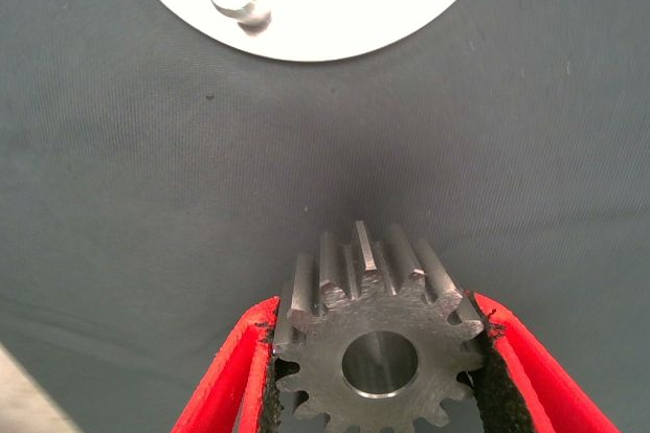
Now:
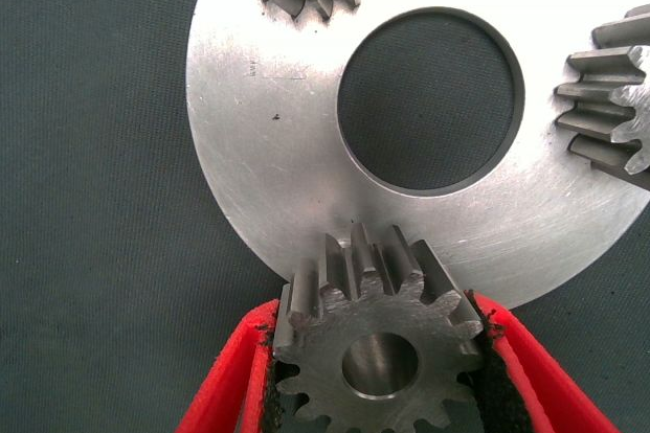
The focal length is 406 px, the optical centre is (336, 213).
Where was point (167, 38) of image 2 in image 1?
out of view
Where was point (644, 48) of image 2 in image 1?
out of view
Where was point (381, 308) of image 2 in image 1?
moved
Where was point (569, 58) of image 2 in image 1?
out of view
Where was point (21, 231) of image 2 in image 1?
out of view
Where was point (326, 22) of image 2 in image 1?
out of view
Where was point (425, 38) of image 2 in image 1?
out of view
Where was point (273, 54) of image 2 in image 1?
out of view
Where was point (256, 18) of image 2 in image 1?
out of view
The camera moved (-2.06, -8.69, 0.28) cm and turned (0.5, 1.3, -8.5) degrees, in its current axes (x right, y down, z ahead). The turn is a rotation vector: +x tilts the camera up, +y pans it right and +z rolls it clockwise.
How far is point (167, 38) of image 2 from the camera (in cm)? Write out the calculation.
Same point in image 1: out of view, so can't triangulate
Depth ≈ 11.4 cm
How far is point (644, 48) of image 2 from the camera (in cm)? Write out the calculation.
Same point in image 1: out of view, so can't triangulate
Depth ≈ 7.8 cm
